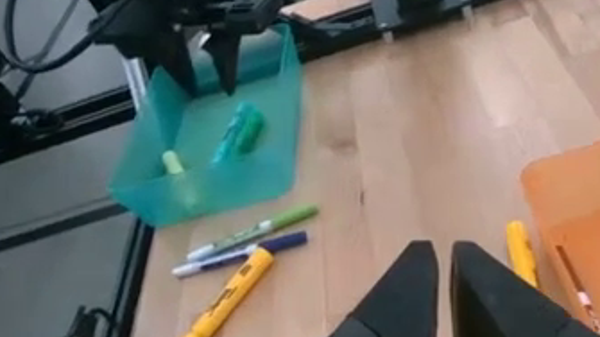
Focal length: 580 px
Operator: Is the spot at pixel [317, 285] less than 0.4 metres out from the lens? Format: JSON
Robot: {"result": false}
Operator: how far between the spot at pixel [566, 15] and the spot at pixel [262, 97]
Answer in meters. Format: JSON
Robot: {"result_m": 0.390}
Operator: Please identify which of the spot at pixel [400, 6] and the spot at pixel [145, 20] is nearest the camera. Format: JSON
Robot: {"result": "spot at pixel [145, 20]"}
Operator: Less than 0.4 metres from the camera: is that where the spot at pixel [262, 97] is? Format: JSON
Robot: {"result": false}
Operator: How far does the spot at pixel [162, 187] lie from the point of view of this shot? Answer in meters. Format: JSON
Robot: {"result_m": 0.615}
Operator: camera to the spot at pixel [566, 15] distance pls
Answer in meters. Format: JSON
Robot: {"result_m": 0.656}
